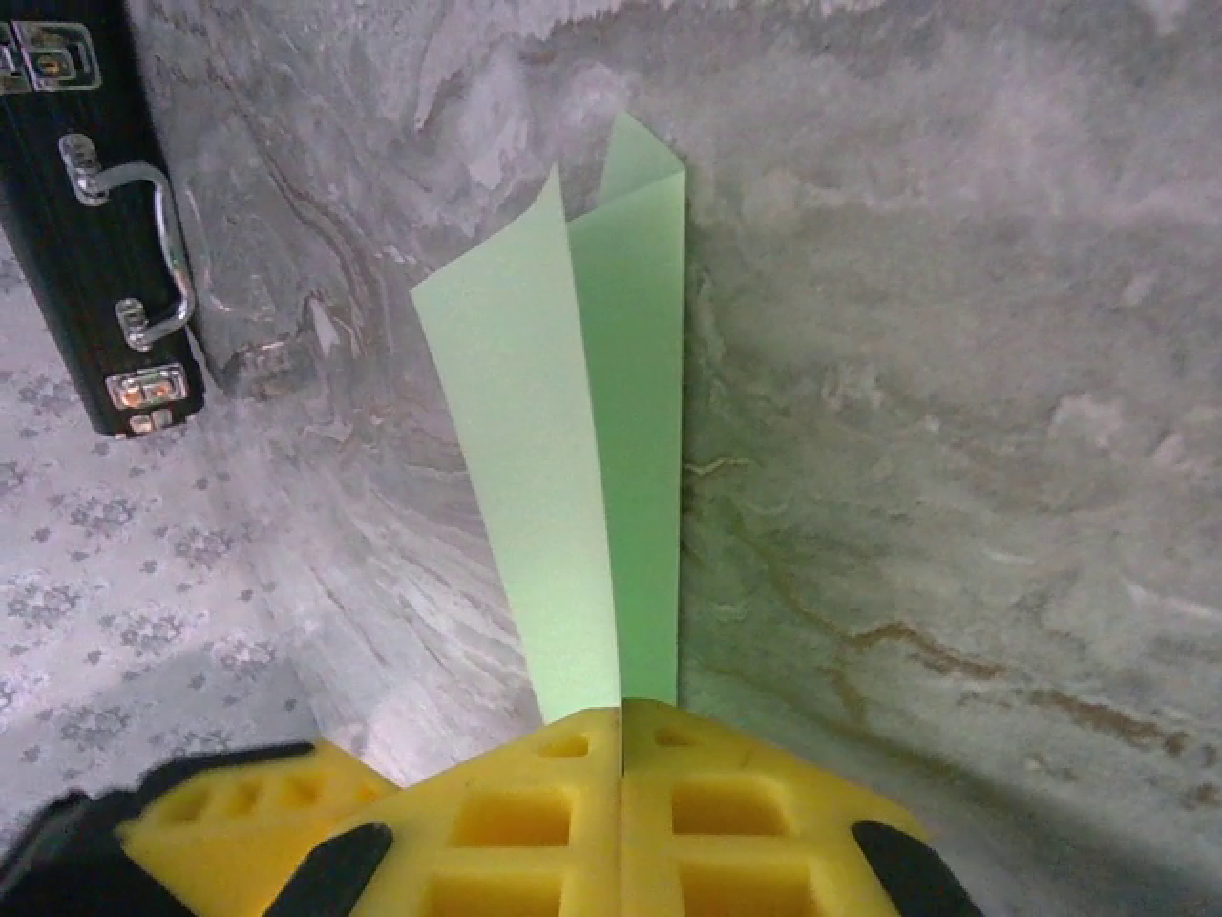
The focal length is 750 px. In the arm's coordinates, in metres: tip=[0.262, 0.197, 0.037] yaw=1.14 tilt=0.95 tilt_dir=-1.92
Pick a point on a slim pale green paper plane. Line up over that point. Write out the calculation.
Slim pale green paper plane: pixel (554, 323)
Where the gripper would land: (759, 659)
Offset right in the picture ~ -0.045 m
Offset up in the picture ~ 0.038 m
Picture right, in the arm's axes = (cos(yaw), sin(yaw)) = (cos(1.14), sin(1.14)) = (0.418, 0.909)
Picture up, in the arm's axes = (-sin(yaw), cos(yaw)) = (-0.909, 0.418)
Move = offset right * picture right + offset up * picture up = -0.045 * (0.418, 0.909) + 0.038 * (-0.909, 0.418) = (-0.053, -0.025) m
New position = tip + move = (0.262, 0.197) + (-0.053, -0.025) = (0.209, 0.172) m
Distance to move = sqrt((-0.053)**2 + (-0.025)**2) = 0.059 m
Lined up before moving (within 0.02 m)? 0.059 >= 0.02, so no
